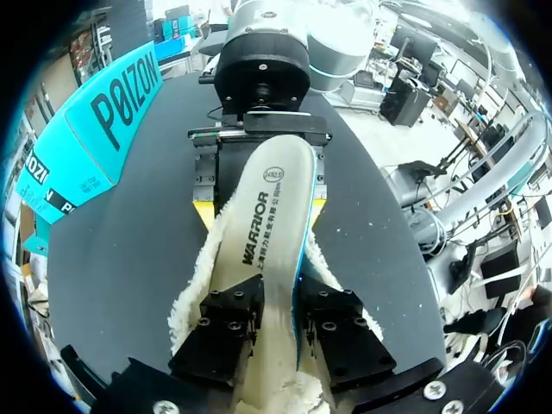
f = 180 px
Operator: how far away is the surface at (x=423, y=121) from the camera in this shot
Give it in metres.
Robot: roughly 2.089 metres
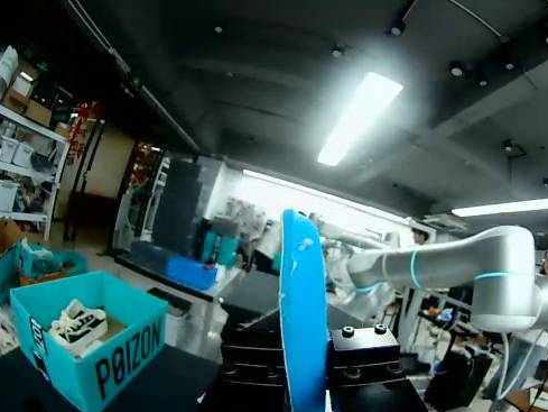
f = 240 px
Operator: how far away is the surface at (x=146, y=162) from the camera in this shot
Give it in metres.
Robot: roughly 4.082 metres
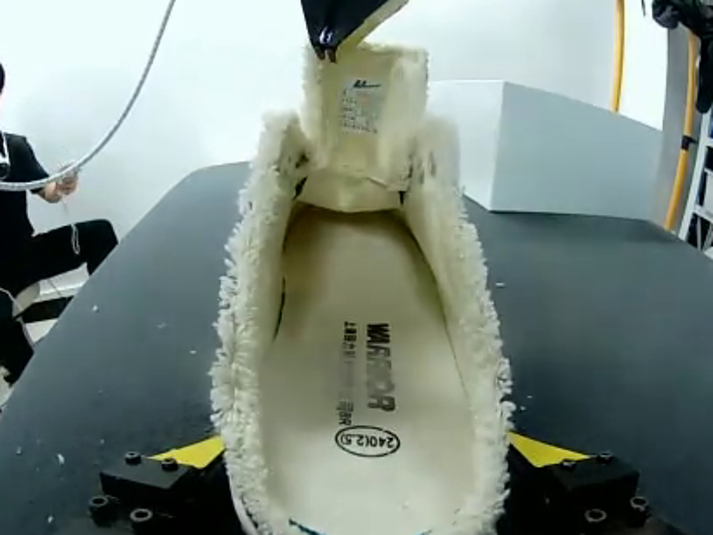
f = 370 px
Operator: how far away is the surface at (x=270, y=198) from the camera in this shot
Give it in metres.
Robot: roughly 0.108 metres
